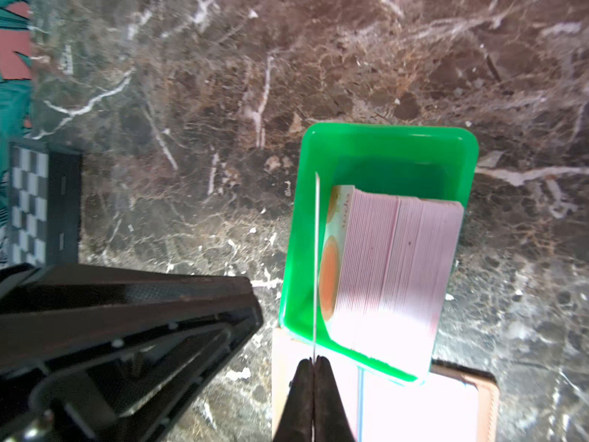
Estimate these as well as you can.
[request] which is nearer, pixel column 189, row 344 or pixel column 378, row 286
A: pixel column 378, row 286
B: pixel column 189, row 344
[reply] B
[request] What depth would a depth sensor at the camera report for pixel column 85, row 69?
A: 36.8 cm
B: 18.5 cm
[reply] A
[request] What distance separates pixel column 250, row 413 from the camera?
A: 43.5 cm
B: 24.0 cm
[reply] B
